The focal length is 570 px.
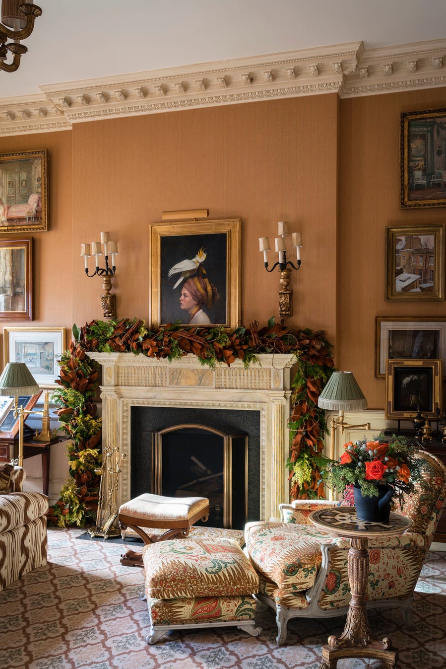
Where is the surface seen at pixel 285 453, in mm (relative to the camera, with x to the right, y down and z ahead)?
(557, 1070, 5079)

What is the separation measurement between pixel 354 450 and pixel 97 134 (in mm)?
4254

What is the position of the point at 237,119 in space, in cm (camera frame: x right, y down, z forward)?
(13, -199, 532)

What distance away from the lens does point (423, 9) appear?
4287mm

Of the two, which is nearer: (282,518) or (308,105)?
(282,518)

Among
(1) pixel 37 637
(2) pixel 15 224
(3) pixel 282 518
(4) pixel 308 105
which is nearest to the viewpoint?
(1) pixel 37 637

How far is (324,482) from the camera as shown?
191 inches

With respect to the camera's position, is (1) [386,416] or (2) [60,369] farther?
(2) [60,369]

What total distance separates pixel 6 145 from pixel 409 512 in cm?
561

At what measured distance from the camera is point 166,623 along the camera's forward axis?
3333 millimetres

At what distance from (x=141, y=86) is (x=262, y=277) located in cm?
216

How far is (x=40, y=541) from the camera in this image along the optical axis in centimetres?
449

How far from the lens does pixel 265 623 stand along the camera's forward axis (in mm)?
3573

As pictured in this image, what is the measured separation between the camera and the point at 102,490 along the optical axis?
542cm

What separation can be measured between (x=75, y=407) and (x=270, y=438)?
198 cm

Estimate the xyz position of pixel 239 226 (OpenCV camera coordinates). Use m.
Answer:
(0.16, -1.00, 5.25)

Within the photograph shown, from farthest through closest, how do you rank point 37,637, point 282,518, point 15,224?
point 15,224 → point 282,518 → point 37,637

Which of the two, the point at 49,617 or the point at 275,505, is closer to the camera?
the point at 49,617

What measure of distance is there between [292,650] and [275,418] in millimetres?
2137

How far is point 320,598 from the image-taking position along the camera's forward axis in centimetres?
332

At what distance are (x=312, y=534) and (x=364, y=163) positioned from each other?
3.30m

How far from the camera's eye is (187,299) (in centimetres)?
541

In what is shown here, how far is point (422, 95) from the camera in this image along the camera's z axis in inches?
199
